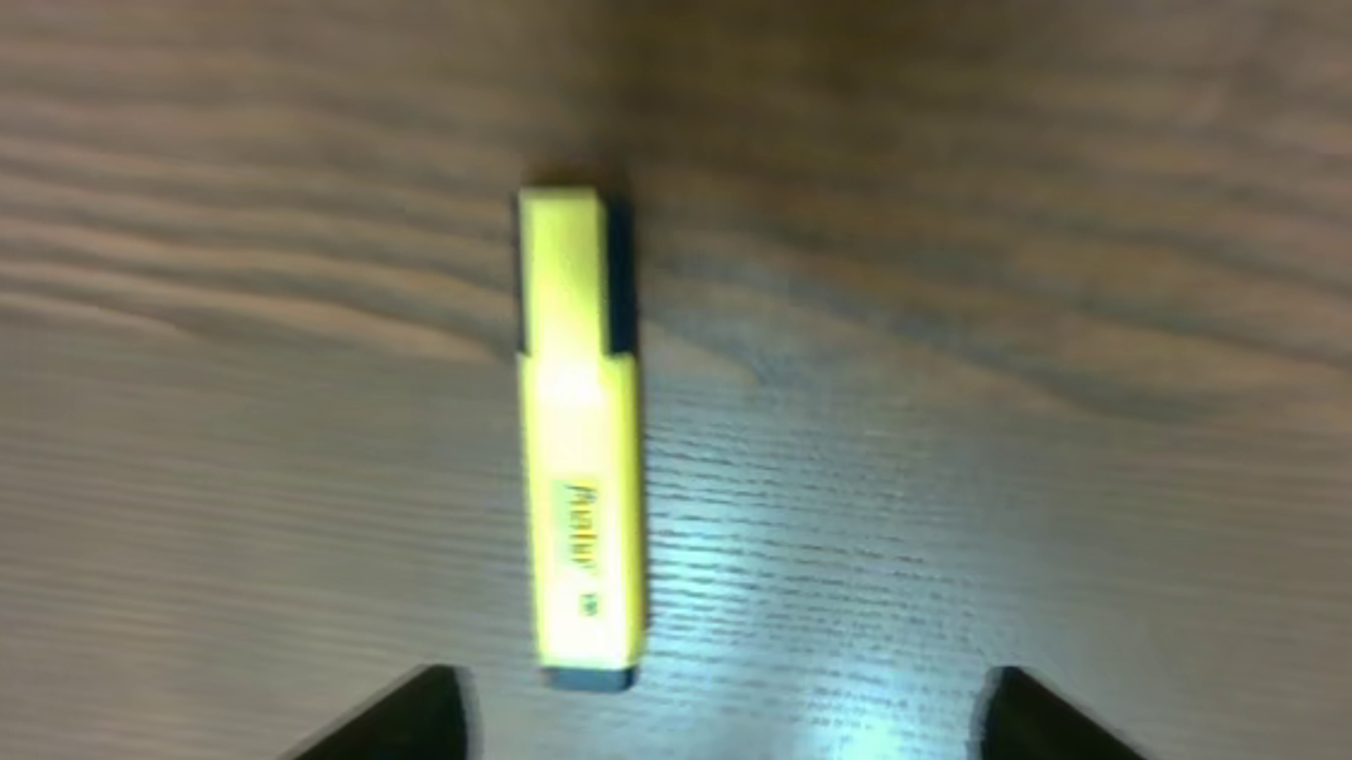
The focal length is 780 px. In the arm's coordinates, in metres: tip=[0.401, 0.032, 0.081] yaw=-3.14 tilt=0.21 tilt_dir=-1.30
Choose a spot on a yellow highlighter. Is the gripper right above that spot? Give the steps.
Yellow highlighter: pixel (576, 231)
Where the gripper would land: (737, 474)
Offset right in the image: about -0.034 m
Offset up in the image: about 0.057 m
Image right, in the arm's axes = (cos(yaw), sin(yaw)) = (cos(-3.14), sin(-3.14)) = (-1.000, -0.002)
Image up, in the arm's axes = (-sin(yaw), cos(yaw)) = (0.002, -1.000)
Move = offset right * image right + offset up * image up = -0.034 * (-1.000, -0.002) + 0.057 * (0.002, -1.000) = (0.034, -0.057) m
Goal = tip + move = (0.401, 0.032) + (0.034, -0.057) = (0.435, -0.025) m
Length of the move = sqrt(0.034^2 + (-0.057)^2) = 0.066 m
Lined up (within 0.02 m)? 0.066 >= 0.02, so no
